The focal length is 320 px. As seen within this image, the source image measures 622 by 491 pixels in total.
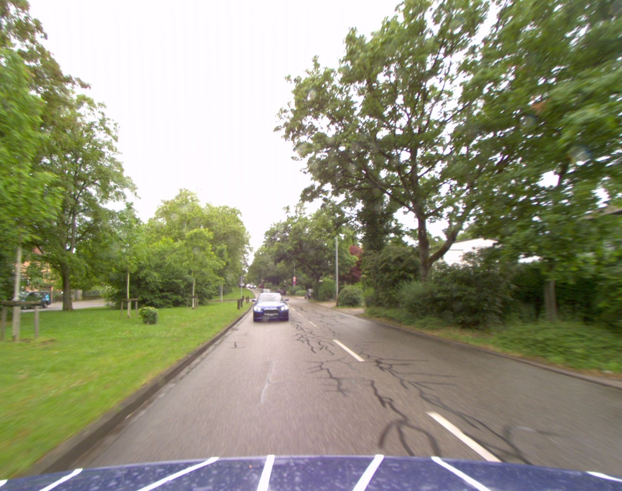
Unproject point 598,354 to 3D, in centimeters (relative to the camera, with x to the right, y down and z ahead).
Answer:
(578, 225, 704)

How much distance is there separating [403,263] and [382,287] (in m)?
1.80

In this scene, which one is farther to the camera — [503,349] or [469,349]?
[469,349]

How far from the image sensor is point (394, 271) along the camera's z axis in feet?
61.6

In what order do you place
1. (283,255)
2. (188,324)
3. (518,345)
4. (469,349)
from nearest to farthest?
(518,345)
(469,349)
(188,324)
(283,255)

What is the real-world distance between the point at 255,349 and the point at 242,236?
4053 cm

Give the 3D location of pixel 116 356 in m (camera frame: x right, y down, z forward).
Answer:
(-4.57, 2.56, 6.76)

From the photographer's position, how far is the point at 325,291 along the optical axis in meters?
38.7

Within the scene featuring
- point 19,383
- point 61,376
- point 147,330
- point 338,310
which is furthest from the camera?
point 338,310

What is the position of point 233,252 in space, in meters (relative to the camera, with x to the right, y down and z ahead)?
(-11.92, 1.10, 47.88)

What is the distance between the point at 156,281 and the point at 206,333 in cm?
1928

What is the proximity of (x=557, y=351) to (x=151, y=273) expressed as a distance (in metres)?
26.3

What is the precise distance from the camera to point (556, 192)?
883cm

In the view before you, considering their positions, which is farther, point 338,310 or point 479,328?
point 338,310

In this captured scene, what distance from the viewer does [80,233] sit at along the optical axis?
27579mm

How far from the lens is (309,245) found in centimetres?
3720

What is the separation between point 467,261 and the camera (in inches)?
489

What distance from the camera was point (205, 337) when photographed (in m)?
9.83

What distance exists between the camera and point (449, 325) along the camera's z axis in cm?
1286

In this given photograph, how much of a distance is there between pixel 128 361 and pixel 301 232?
106 ft

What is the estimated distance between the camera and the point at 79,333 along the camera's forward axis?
1045 centimetres

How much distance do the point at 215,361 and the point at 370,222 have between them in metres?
16.7

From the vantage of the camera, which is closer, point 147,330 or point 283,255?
point 147,330
